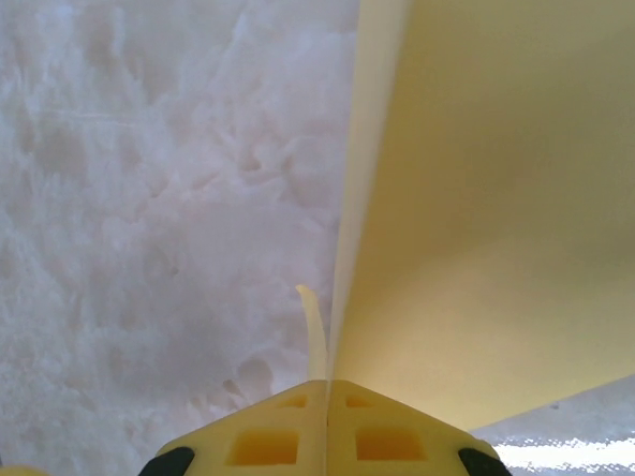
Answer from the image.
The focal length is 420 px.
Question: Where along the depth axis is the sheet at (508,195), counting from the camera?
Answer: 118 mm

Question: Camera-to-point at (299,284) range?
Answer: 181 mm

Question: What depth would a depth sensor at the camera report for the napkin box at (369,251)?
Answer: This photo doesn't show any napkin box.

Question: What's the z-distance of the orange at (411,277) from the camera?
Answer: I can't tell, because I don't see any orange.

